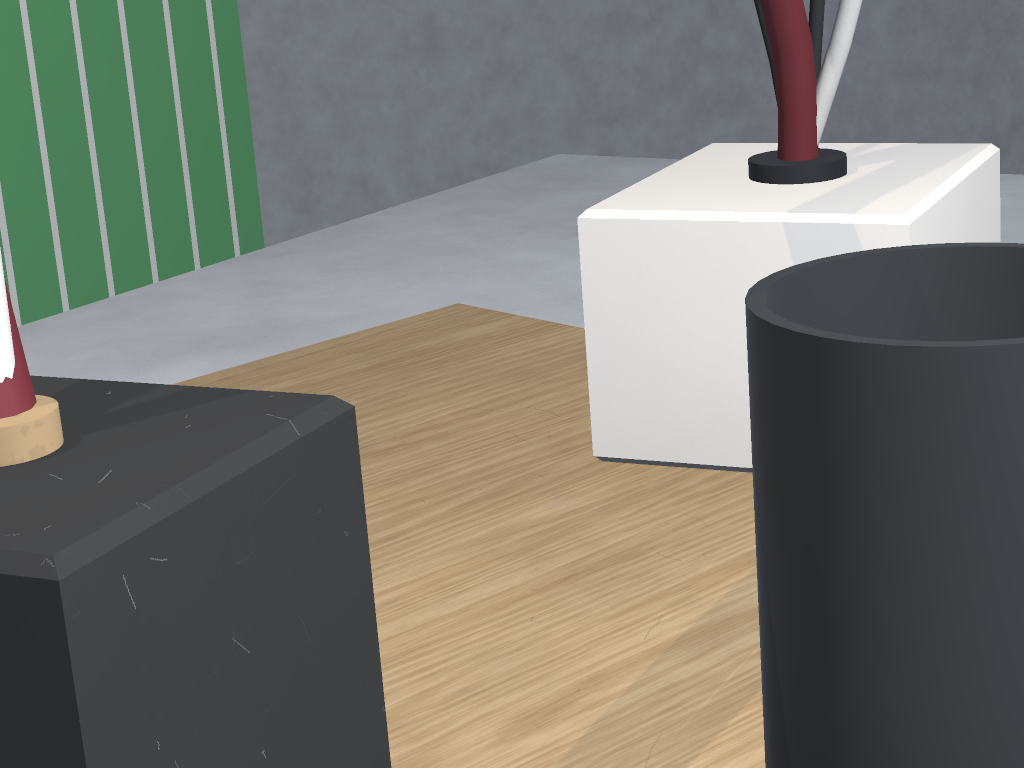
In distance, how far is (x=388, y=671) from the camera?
423mm

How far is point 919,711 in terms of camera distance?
312 millimetres

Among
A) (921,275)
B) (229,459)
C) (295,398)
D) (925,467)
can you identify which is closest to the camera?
(229,459)

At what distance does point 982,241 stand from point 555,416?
0.13 m

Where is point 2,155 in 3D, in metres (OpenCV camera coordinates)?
(-0.263, -0.118, 1.032)

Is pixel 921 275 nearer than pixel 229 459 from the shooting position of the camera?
No

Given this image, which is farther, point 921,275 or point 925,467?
point 921,275

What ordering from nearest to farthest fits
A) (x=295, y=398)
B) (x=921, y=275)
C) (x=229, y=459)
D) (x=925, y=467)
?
1. (x=229, y=459)
2. (x=295, y=398)
3. (x=925, y=467)
4. (x=921, y=275)

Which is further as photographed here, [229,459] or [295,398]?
[295,398]

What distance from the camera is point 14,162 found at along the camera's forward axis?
1.04 meters

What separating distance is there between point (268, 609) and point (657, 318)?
0.931ft

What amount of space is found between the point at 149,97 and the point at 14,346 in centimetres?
88.0

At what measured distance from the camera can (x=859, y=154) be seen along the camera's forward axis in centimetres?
57.4

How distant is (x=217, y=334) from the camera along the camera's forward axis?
28.53 inches

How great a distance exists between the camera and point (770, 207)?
511mm

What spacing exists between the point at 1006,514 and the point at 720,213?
221 millimetres

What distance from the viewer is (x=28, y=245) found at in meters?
1.05

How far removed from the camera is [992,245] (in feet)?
1.16

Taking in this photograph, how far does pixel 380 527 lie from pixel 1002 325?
0.20 meters

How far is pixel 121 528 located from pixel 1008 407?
137mm

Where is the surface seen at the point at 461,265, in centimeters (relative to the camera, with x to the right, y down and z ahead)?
(-2.0, -4.8, 80.4)

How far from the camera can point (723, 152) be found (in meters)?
0.59

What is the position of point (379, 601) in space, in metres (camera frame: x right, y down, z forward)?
(-0.031, 0.050, 0.461)
